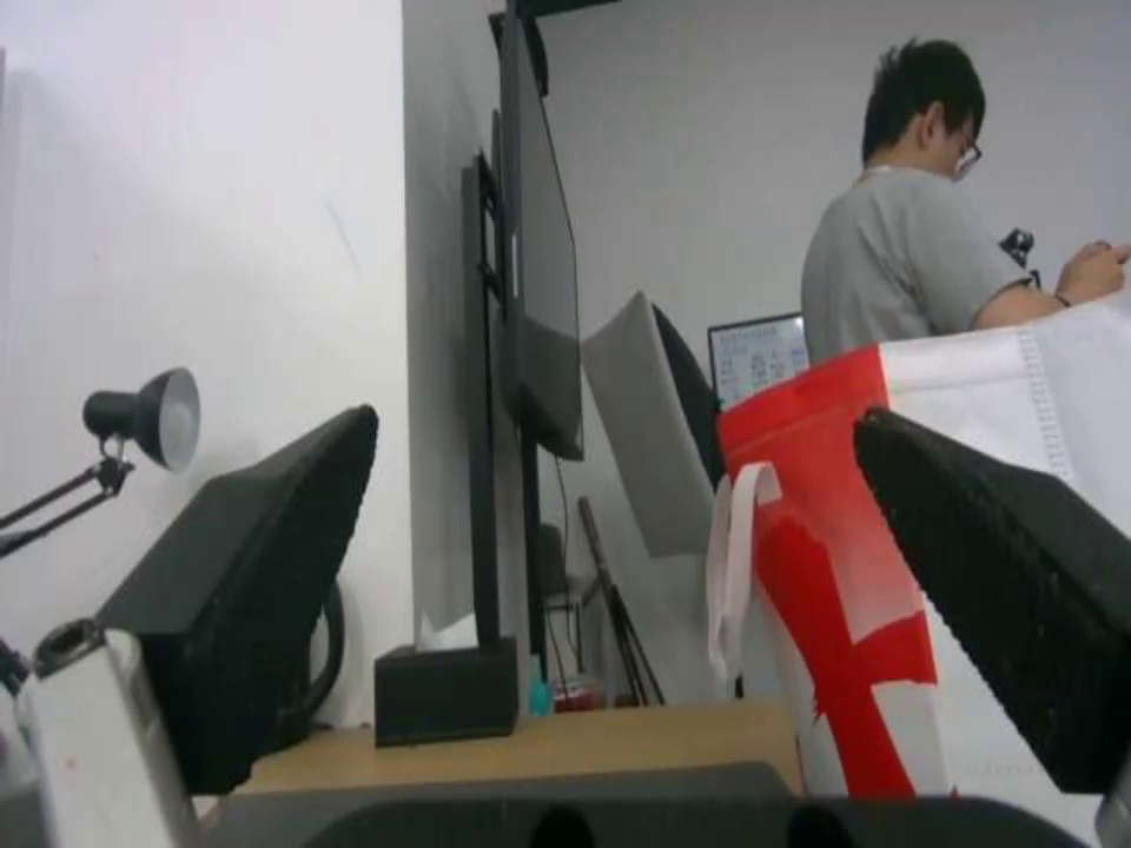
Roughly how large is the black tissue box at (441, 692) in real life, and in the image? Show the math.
True size ≈ 20.9 cm
Opposite edges: (375, 697), (517, 687)
Apparent size = √((517 - 375)² + (697 - 687)²) = 142 px
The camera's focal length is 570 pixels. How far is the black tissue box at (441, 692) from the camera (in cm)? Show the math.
Distance from the camera = focal length × true size / apparent size = 570 × 20.9 / 142 = 83.9 cm
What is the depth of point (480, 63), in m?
1.602
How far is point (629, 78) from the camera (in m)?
3.746
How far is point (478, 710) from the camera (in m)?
0.830
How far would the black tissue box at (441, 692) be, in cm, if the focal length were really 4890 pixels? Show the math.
Distance from the camera = focal length × true size / apparent size = 4890 × 20.9 / 142 = 719.7 cm
